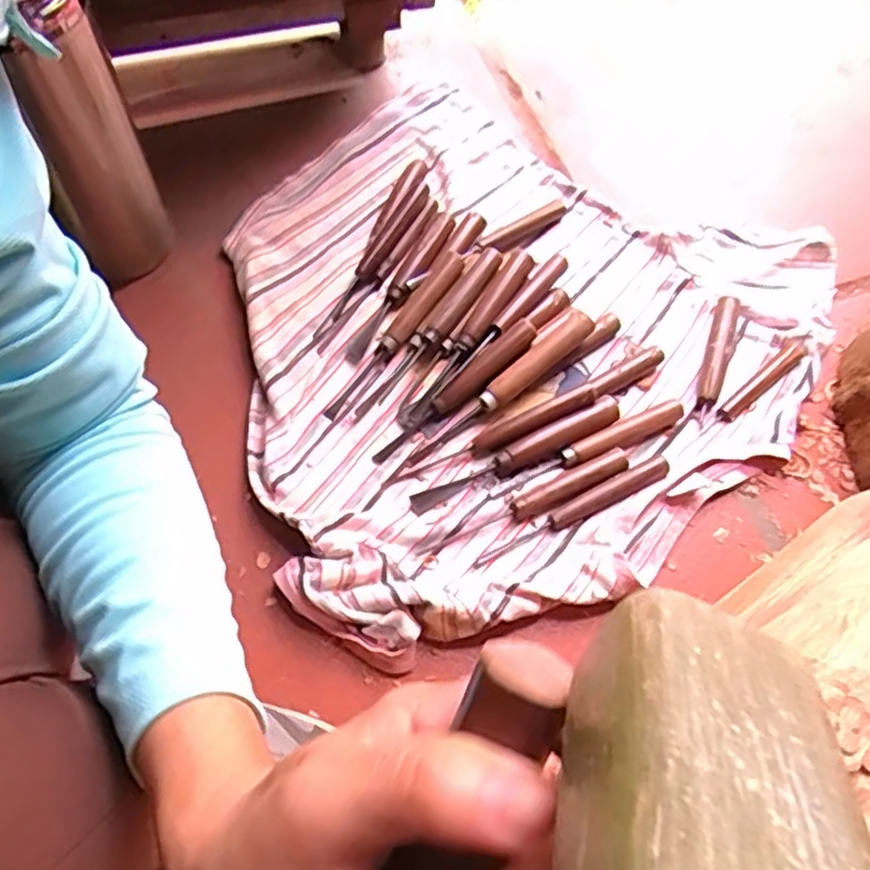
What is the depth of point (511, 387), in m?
0.577
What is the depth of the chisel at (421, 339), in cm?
60.4
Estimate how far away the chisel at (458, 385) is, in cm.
57.8
